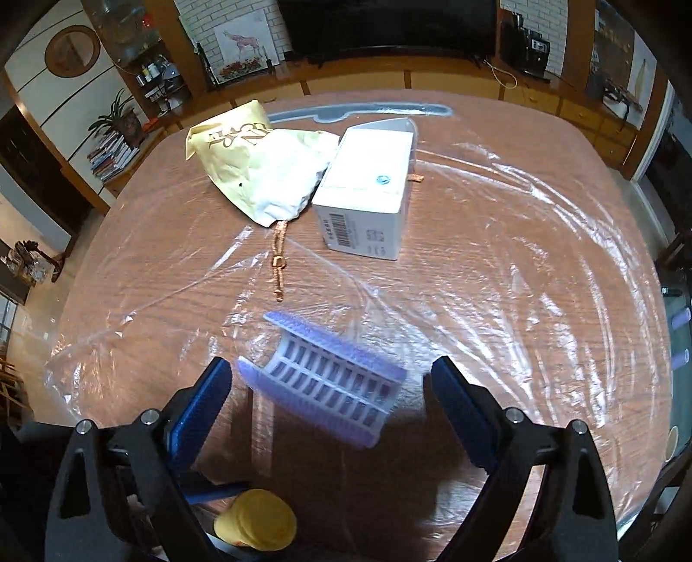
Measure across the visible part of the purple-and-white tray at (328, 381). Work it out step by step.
True span ≈ 4.9 cm
Edge pixels: (300, 416), (338, 335)
Span in pixels = √((338 − 300)² + (416 − 335)²) = 89 px
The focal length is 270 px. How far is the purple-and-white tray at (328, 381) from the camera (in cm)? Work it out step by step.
Depth = focal length × true span ÷ span in pixels = 270 × 4.9 ÷ 89 = 14.9 cm
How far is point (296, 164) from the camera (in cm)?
17.1
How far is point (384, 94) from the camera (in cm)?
26.7
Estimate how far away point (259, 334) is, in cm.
15.7
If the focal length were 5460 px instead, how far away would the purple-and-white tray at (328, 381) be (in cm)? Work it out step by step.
Depth = focal length × true span ÷ span in pixels = 5460 × 4.9 ÷ 89 = 300.6 cm
